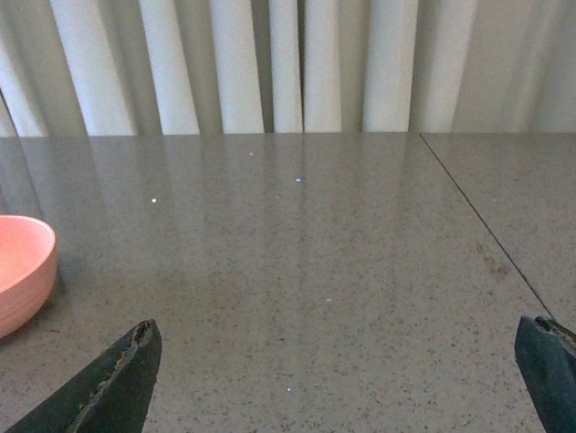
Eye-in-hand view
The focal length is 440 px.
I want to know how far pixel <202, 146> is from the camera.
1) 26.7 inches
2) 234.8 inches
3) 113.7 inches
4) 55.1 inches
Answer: 1
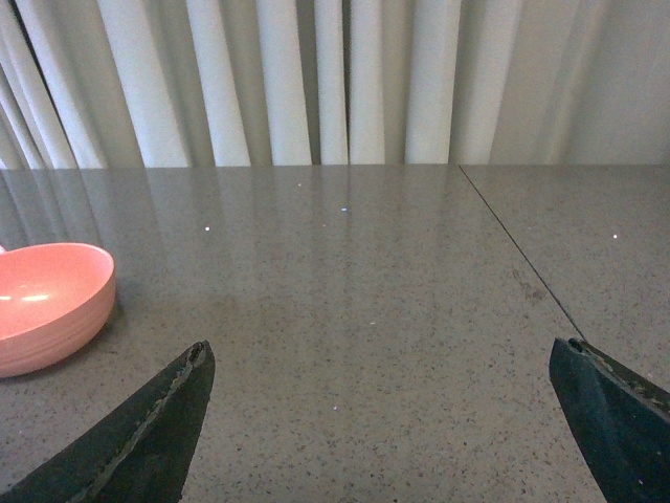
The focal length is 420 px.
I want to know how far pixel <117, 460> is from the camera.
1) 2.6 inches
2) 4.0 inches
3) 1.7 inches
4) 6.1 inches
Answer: 1
